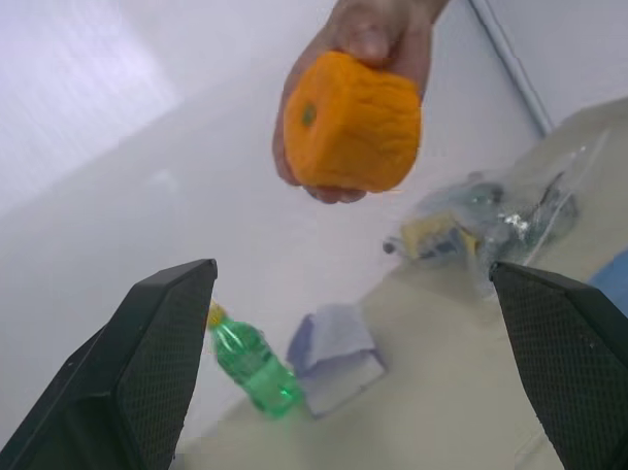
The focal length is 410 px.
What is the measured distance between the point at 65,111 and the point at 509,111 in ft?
2.950

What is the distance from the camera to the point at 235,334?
19.79 inches

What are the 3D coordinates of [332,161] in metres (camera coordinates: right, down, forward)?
(0.008, -0.031, 0.171)

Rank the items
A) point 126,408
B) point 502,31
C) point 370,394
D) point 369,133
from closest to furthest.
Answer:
point 126,408, point 369,133, point 370,394, point 502,31

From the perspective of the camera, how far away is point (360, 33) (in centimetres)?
18.1

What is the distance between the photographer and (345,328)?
19.04 inches

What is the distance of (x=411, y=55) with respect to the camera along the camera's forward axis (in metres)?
0.230

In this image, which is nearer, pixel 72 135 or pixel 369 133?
pixel 369 133

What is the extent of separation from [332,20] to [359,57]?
0.043m

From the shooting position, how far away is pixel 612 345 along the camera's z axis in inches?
2.51

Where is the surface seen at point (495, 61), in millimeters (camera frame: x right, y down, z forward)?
(415, -398, 921)

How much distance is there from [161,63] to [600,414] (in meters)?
0.714

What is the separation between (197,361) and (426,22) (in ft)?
0.788

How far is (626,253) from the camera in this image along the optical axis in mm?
335

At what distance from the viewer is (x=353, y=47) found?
0.180 metres

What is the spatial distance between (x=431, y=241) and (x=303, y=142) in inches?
15.59

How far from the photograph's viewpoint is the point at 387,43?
185mm

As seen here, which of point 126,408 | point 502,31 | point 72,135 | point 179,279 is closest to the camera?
point 126,408

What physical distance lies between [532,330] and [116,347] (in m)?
0.081

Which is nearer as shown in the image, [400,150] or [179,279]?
[179,279]

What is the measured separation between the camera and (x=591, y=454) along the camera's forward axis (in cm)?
6.7

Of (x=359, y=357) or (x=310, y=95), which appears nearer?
(x=310, y=95)

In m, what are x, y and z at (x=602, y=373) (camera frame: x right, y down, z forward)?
(0.047, 0.023, 0.065)
